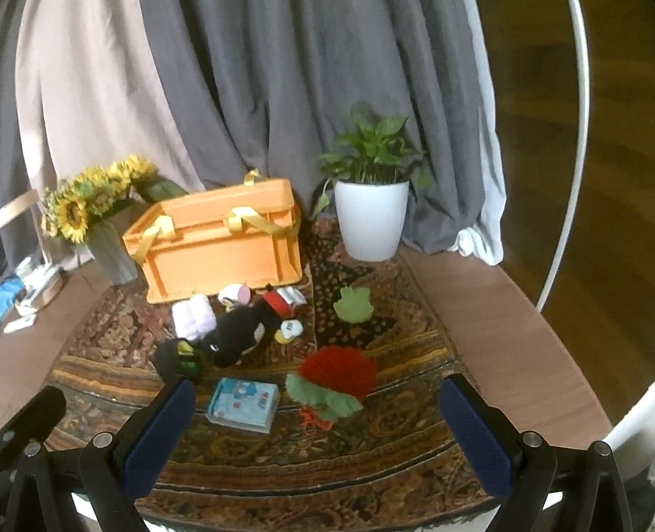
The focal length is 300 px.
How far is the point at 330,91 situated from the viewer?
0.56 metres

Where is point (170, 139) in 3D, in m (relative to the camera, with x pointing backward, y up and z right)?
(-0.607, 0.321, -0.381)

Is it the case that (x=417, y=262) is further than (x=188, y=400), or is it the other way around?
(x=417, y=262)

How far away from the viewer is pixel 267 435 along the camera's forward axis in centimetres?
26.9

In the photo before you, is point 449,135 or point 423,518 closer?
point 423,518

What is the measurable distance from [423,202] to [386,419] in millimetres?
444

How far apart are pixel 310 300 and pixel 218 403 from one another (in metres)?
0.23

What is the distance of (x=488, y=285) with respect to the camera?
18.91 inches

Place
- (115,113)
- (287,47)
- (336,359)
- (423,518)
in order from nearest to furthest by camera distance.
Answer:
(423,518) → (336,359) → (287,47) → (115,113)

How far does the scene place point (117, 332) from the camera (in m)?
0.41

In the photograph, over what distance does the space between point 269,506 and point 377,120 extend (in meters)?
0.61

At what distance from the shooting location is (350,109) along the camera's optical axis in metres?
0.54

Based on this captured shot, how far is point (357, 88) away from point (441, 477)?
2.026ft

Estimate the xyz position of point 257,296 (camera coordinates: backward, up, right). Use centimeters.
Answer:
(-48.3, -5.1, -11.6)

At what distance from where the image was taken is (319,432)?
0.889 ft

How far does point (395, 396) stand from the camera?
30.5 centimetres

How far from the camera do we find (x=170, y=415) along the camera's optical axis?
0.08 metres

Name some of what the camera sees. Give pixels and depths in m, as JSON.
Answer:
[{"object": "rug", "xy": [265, 463], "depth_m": 0.239}, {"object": "orange crate", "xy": [222, 253], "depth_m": 0.457}]
